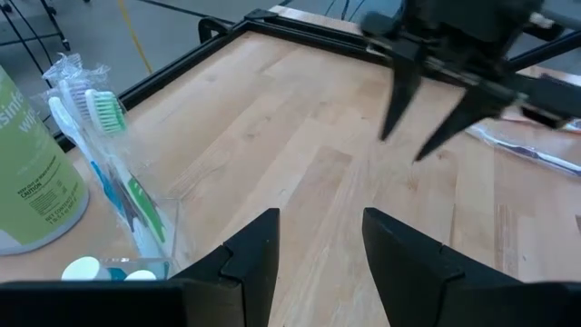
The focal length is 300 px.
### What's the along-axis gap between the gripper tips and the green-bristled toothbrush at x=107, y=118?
8.8 centimetres from the fingertips.

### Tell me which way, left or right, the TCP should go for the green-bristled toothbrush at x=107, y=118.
It's left for the green-bristled toothbrush at x=107, y=118.

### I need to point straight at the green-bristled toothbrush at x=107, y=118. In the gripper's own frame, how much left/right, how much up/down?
It's 12.8 centimetres to the left and 2.1 centimetres up in the gripper's frame.

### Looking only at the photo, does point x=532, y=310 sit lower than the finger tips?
Yes.

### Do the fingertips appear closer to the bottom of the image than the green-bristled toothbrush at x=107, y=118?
Yes.

